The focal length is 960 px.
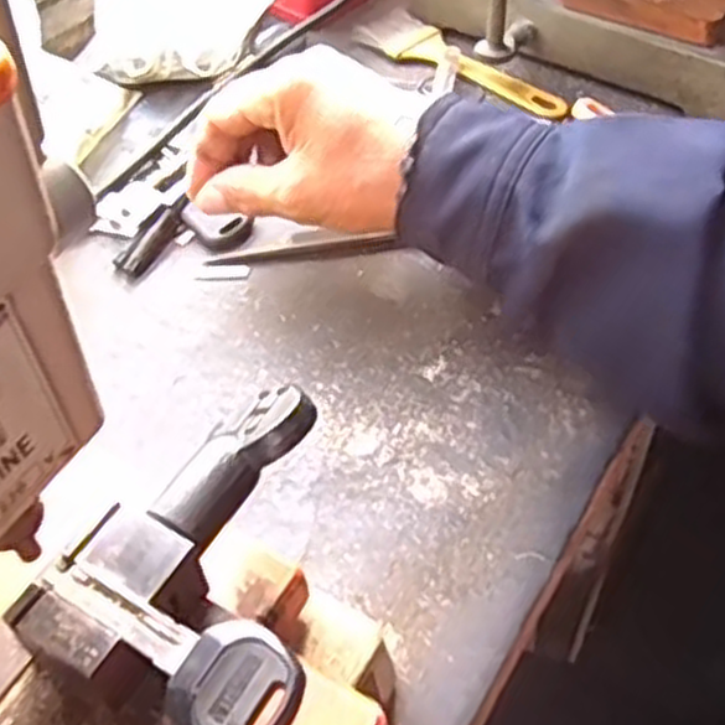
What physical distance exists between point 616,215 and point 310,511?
164 mm

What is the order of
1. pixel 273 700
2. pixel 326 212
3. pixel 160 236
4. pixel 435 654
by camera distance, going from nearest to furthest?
pixel 273 700 → pixel 435 654 → pixel 326 212 → pixel 160 236

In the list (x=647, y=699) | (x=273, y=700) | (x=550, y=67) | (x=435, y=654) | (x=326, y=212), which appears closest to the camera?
(x=273, y=700)

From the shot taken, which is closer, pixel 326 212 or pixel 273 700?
pixel 273 700

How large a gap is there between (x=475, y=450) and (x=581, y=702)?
292mm

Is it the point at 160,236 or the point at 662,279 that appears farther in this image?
the point at 160,236

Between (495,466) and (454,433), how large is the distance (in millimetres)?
22

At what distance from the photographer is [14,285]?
0.18 metres

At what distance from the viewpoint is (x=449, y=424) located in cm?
40.7

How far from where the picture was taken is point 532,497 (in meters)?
0.39

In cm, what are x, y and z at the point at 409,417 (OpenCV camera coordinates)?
(2.1, 2.1, 41.1)

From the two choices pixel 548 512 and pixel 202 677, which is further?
pixel 548 512

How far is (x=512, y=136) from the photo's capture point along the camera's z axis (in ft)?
1.25

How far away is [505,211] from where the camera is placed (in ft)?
1.23

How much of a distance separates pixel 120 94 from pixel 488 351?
0.872ft

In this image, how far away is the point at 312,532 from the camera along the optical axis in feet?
1.25

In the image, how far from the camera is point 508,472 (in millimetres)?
392

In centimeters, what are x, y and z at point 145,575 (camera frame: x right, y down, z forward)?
(-5.2, 5.0, 25.0)

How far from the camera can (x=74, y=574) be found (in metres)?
0.25

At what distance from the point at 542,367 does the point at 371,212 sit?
0.336ft

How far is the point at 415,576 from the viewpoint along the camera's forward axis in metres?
0.37

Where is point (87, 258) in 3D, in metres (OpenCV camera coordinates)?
(-0.133, -0.052, 0.474)

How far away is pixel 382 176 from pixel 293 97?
0.05 metres
